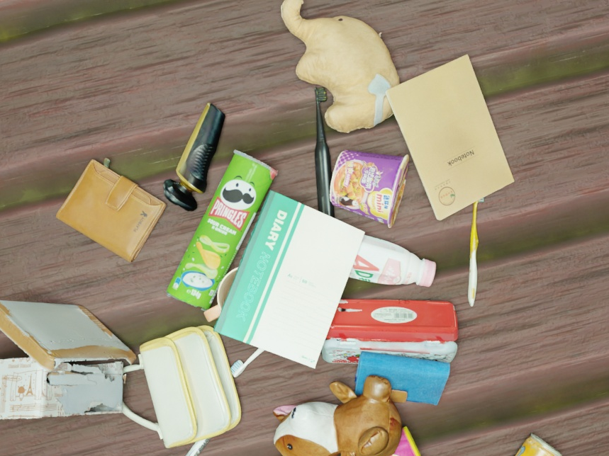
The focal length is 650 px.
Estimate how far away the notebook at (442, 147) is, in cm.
97.4
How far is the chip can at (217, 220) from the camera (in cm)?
96.6
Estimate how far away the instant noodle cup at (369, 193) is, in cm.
96.3
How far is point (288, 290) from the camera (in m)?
0.895
